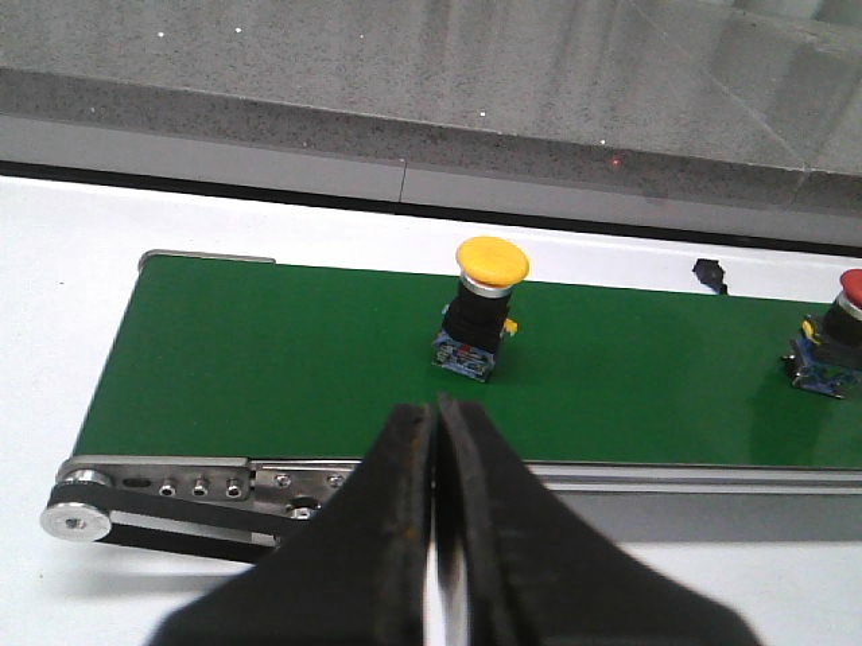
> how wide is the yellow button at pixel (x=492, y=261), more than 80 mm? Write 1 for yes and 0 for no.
0
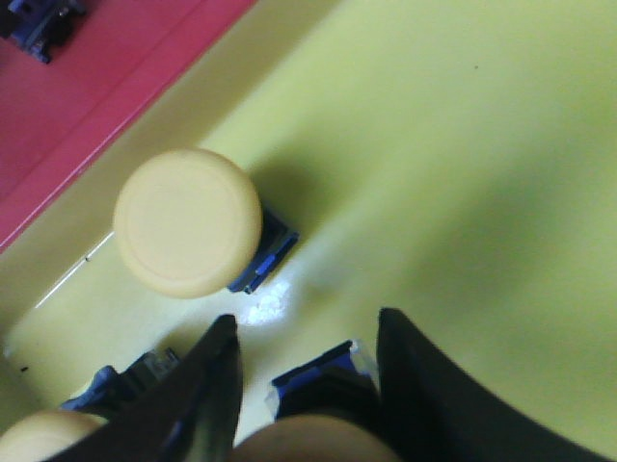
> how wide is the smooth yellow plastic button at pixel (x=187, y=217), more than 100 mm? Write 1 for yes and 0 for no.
0
